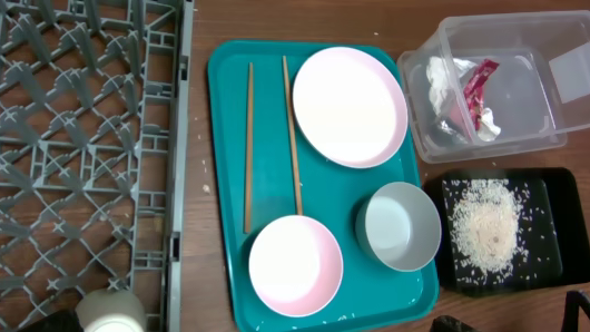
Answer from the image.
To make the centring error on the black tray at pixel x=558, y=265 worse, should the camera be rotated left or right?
left

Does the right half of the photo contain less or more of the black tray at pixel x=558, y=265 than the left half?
more

